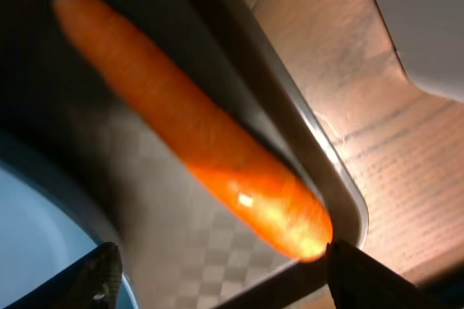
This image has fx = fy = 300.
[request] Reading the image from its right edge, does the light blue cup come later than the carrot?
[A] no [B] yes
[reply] [B] yes
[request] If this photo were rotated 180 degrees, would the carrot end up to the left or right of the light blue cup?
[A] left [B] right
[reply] [A] left
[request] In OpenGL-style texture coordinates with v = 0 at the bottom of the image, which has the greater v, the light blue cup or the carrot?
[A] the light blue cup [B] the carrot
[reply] [B] the carrot
